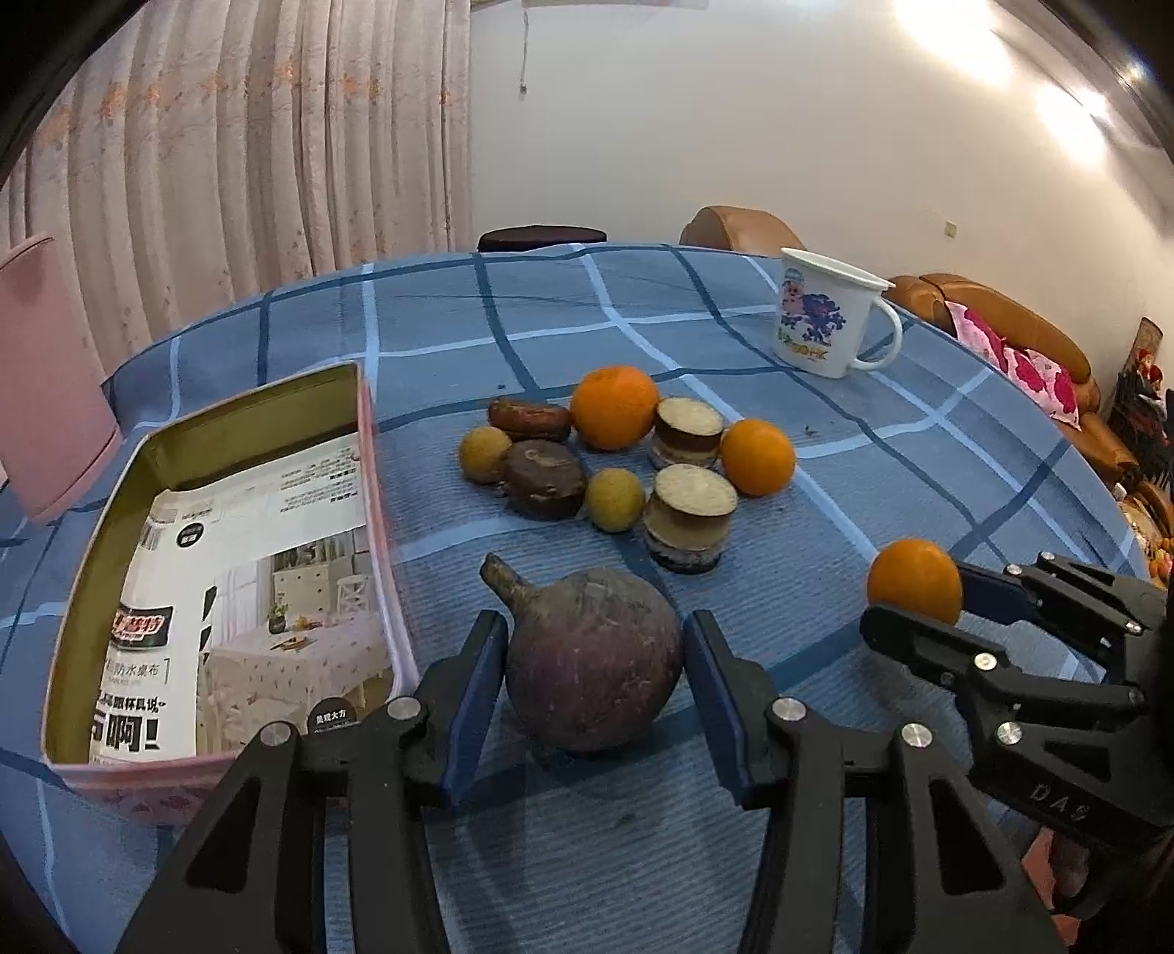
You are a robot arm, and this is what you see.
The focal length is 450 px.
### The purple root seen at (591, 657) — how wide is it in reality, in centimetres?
4.2 centimetres, roughly.

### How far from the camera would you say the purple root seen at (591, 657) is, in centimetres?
I'd estimate 9.5 centimetres.

